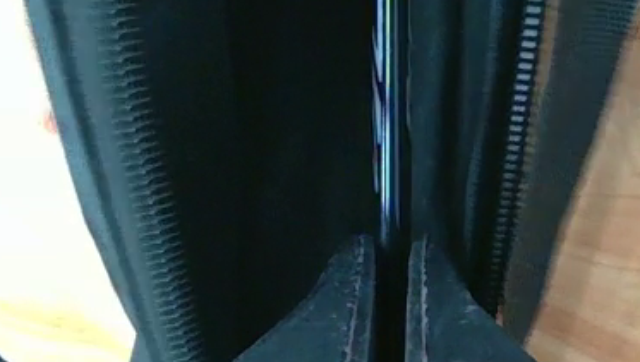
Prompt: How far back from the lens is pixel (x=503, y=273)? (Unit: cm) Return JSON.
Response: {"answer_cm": 14.6}

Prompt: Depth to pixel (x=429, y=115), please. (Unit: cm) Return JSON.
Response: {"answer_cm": 13.4}

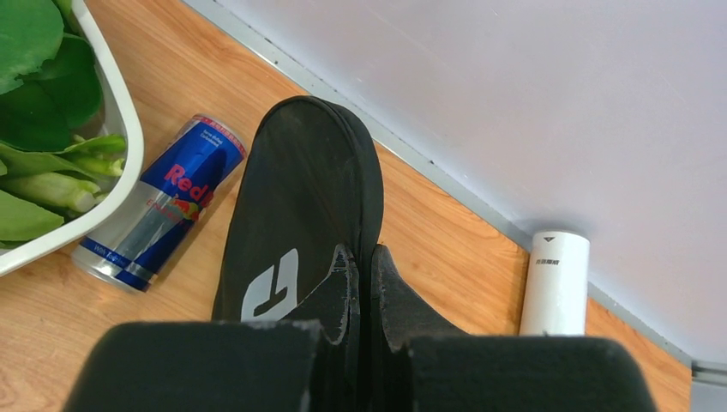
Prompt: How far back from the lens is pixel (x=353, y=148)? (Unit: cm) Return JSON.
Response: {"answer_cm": 15.8}

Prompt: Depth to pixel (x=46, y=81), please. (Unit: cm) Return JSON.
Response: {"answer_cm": 23.2}

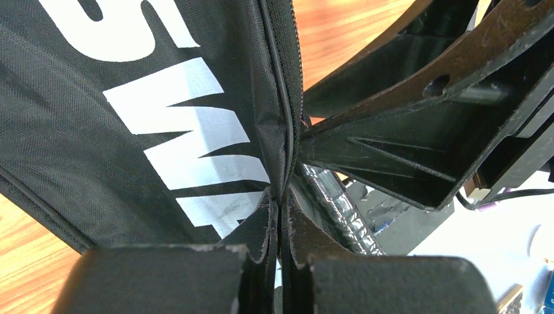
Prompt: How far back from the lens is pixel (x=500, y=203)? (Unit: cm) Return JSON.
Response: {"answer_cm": 40.4}

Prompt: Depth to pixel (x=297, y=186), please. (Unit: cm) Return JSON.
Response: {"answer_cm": 18.8}

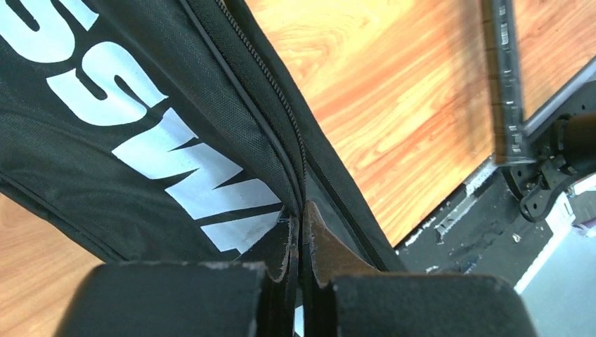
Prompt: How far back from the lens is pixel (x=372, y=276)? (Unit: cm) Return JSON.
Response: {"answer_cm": 3.3}

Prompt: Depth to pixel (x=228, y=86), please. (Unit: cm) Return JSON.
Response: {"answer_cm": 16.7}

